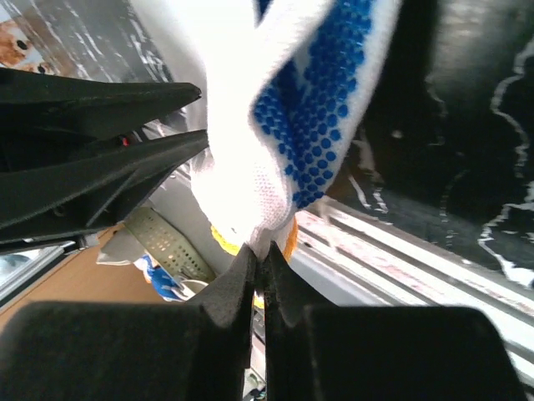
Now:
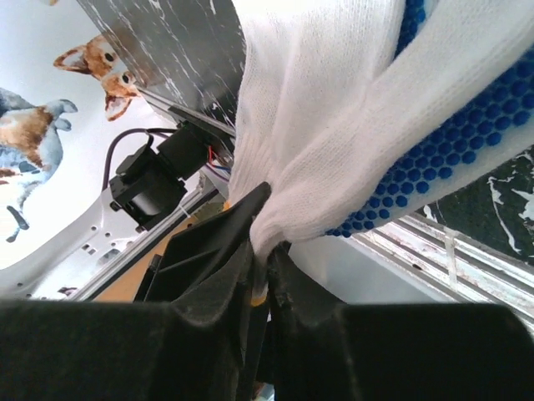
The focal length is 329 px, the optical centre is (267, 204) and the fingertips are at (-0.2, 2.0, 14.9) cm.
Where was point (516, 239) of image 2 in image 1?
[365, 193]
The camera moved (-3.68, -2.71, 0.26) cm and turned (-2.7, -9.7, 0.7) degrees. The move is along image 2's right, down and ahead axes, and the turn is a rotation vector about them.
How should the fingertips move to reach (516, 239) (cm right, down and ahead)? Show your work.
In image 1: (365, 193)
Lens distortion: small
Corrected for the turn = (365, 193) rotated by (2.7, 9.7, -0.7) degrees = (430, 174)
Disparity in x = 430 - 516 = -86 px
Pixels from centre = 430 - 267 = 163 px
Depth = (focal length * move right - pixels from centre * move ahead) / disparity = (329 * (-3.68) - 163 * 0.26) / (-86) = (-1210.72 - 42.38) / (-86) = -1253.1 / (-86) = 14.6 cm
Right of the camera = (x - centre x) * depth / focal length = (516 - 267) * 14.6 / 329 = 11.0 cm
Down from the camera = (y - centre y) * depth / focal length = (239 - 204) * 14.6 / 329 = 1.6 cm
Offset = (right, down, depth) - fingertips = (11.0, 1.6, 14.6) - (-0.2, 2.0, 14.9) = (11.2, -0.4, -0.3) cm
Between the fingers? no
